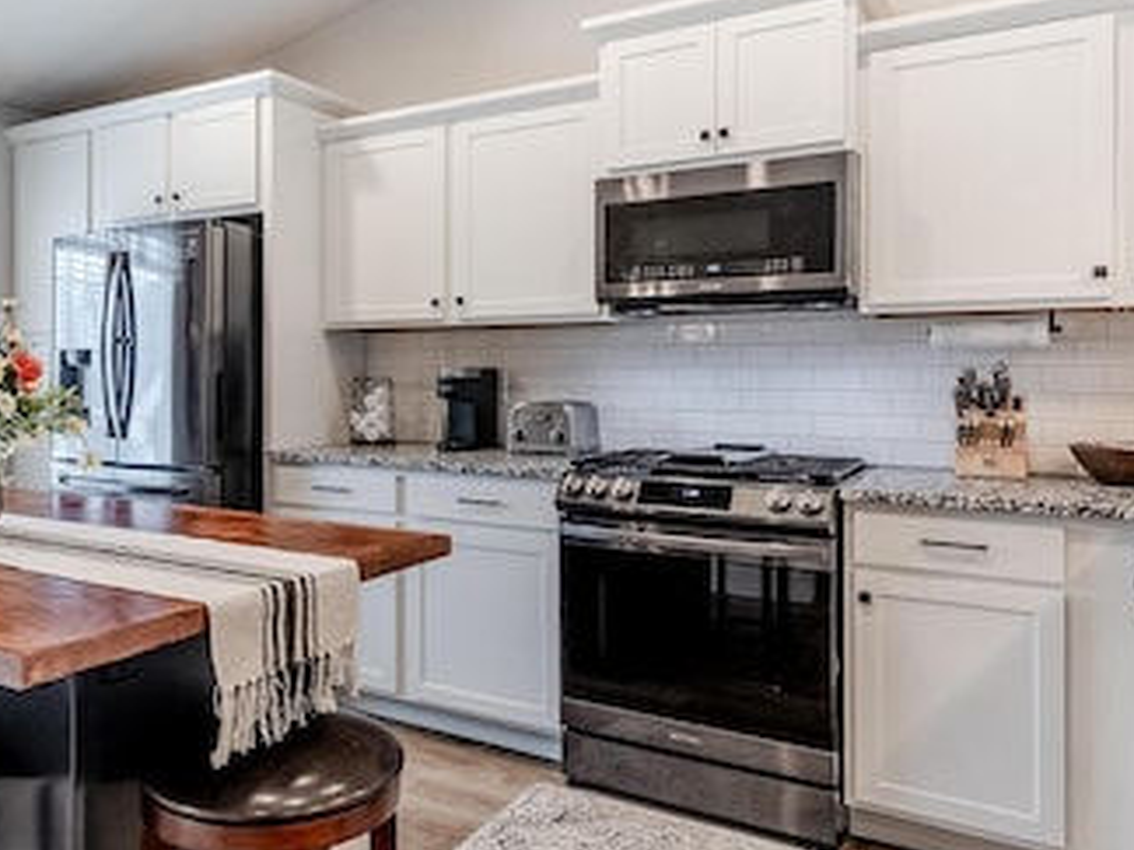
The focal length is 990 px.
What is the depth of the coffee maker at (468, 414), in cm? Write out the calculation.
Edges: (468, 367), (468, 451)
Real span ≈ 31.6 cm
Span in pixels = 451 - 367 = 84 px
Depth = focal length × real span / span in pixels = 990 × 31.6 / 84 = 372.4 cm
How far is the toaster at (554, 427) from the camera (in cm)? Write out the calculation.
Edges: (506, 427), (600, 427)
Real span ≈ 33.4 cm
Span in pixels = 600 - 506 = 94 px
Depth = focal length × real span / span in pixels = 990 × 33.4 / 94 = 351.8 cm
